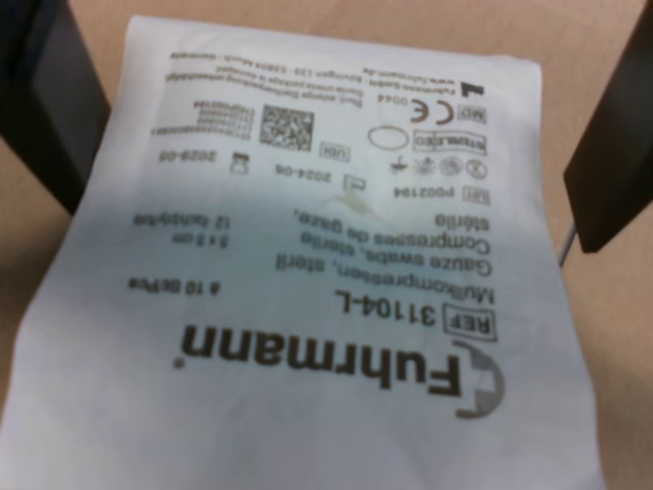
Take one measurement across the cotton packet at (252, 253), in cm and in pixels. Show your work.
Physical size ≈ 6.9 cm
Opposite edges: (58, 253), (554, 253)
Size in the image = 554 - 58 = 496 px
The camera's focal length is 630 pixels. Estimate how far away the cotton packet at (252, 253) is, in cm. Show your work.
Distance from the camera = focal length · physical size / size in the image = 630 · 6.9 / 496 = 8.8 cm
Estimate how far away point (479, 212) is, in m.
0.09
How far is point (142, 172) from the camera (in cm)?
9.2
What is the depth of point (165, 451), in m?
0.07
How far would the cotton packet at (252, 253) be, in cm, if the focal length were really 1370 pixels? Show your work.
Distance from the camera = focal length · physical size / size in the image = 1370 · 6.9 / 496 = 19.1 cm
